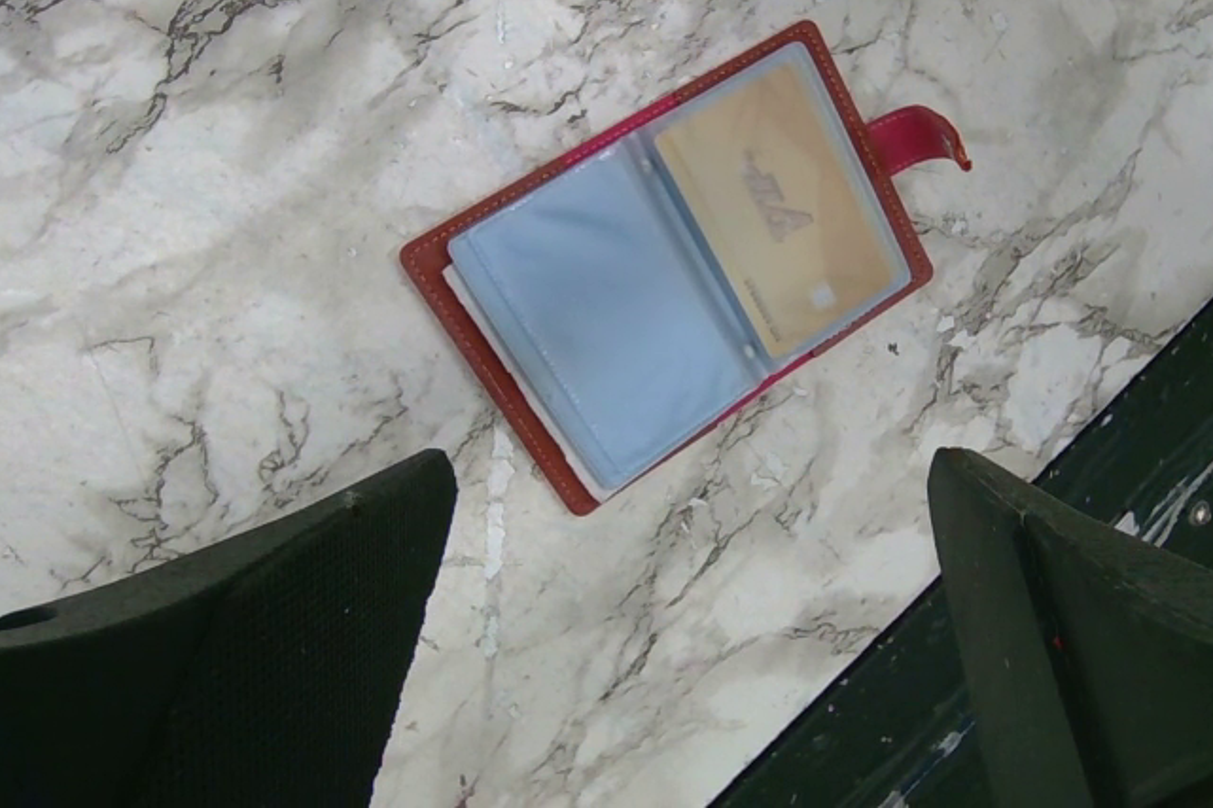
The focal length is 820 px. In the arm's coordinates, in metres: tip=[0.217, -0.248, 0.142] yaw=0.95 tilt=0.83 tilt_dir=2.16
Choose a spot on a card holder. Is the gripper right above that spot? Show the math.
Card holder: at (648, 279)
Going straight down, the gripper lands at: (568, 383)
Gap right in the image ~ 0.026 m
Gap up in the image ~ 0.032 m
Image right, in the arm's axes = (cos(yaw), sin(yaw)) = (cos(0.95), sin(0.95)) = (0.582, 0.813)
Image up, in the arm's axes = (-sin(yaw), cos(yaw)) = (-0.813, 0.582)
Move = gap right * image right + gap up * image up = 0.026 * (0.582, 0.813) + 0.032 * (-0.813, 0.582) = (-0.011, 0.040) m
Goal = tip + move = (0.217, -0.248) + (-0.011, 0.040) = (0.206, -0.208) m
Distance to move = sqrt((-0.011)**2 + 0.040**2) = 0.041 m
Lined up (within 0.02 m)? 0.041 >= 0.02, so no
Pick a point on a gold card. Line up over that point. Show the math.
Gold card: at (748, 150)
Going straight down, the gripper lands at: (568, 383)
Gap right in the image ~ 0.061 m
Gap up in the image ~ 0.074 m
Image right, in the arm's axes = (cos(yaw), sin(yaw)) = (cos(0.95), sin(0.95)) = (0.582, 0.813)
Image up, in the arm's axes = (-sin(yaw), cos(yaw)) = (-0.813, 0.582)
Move = gap right * image right + gap up * image up = 0.061 * (0.582, 0.813) + 0.074 * (-0.813, 0.582) = (-0.025, 0.093) m
Goal = tip + move = (0.217, -0.248) + (-0.025, 0.093) = (0.192, -0.155) m
Distance to move = sqrt((-0.025)**2 + 0.093**2) = 0.096 m
Lined up before moving (within 0.02 m)? 0.096 >= 0.02, so no
